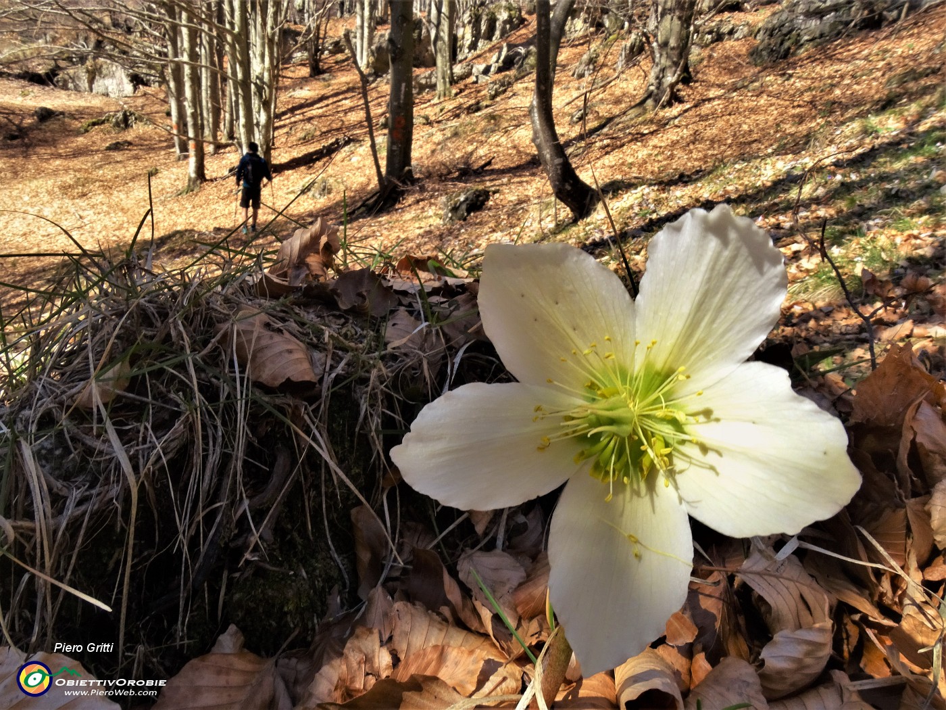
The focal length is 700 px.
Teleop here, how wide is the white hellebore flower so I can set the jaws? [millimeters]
About 70 mm
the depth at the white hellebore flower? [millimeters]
About 121 mm
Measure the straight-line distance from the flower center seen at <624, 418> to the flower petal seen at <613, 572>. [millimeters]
About 26 mm
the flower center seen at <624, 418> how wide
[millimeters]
About 26 mm
